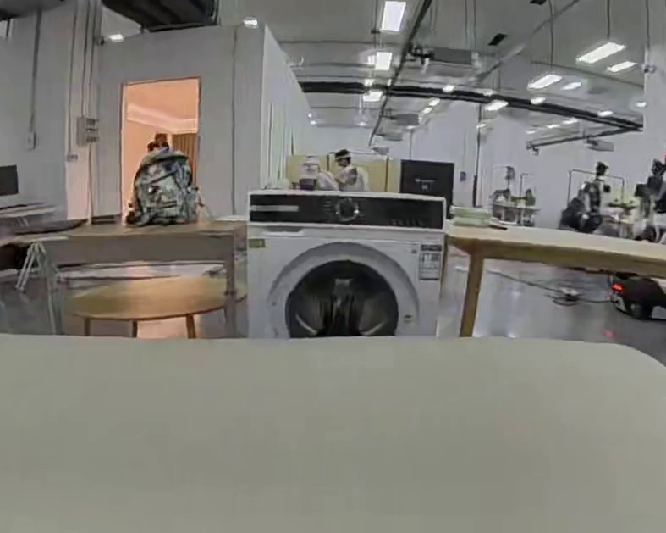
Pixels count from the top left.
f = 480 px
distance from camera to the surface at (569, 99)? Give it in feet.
24.6 feet.
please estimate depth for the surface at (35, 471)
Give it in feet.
1.4 feet.
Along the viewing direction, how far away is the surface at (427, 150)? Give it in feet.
26.1 feet.
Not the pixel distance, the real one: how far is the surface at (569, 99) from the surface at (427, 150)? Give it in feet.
8.9 feet.
